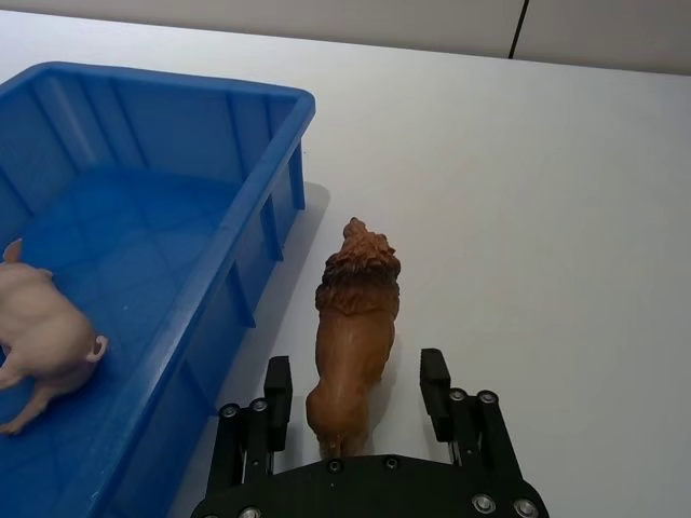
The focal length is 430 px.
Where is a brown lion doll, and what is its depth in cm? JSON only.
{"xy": [353, 325], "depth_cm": 16.1}
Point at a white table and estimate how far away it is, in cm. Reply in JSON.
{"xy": [540, 216], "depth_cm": 29.1}
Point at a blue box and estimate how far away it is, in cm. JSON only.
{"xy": [163, 81], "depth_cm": 25.9}
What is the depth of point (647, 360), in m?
0.218
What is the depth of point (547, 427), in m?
0.195
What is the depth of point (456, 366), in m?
0.216
